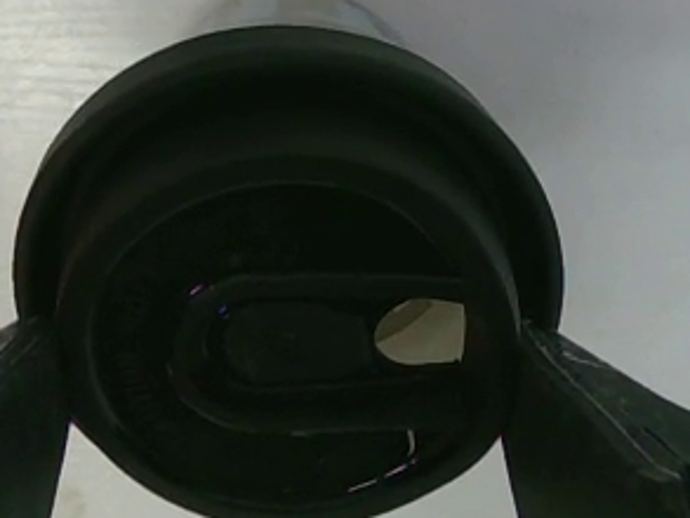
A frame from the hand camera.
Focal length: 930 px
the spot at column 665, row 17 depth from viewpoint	234 millimetres
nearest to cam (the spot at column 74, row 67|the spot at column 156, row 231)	the spot at column 156, row 231
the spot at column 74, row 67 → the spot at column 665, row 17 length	149 millimetres
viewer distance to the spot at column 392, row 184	121 millimetres
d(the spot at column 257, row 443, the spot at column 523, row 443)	40 millimetres
